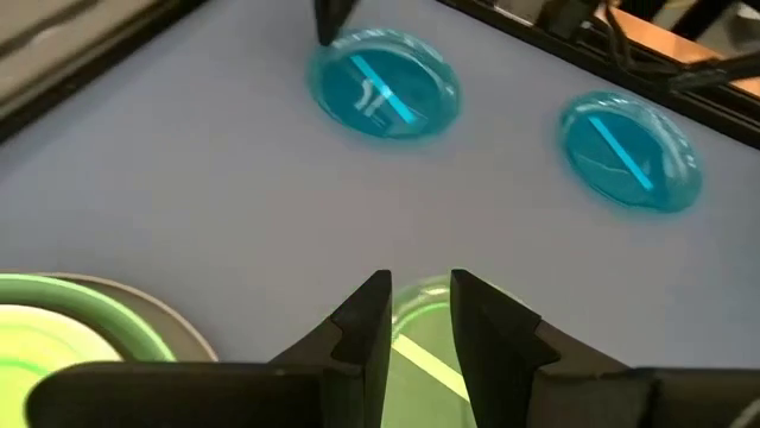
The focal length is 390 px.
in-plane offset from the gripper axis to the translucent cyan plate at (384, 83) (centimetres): left 1.1, up 5.0
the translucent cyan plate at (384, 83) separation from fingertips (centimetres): 33.0
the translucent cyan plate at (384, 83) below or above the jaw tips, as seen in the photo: above
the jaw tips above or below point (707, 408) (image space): above
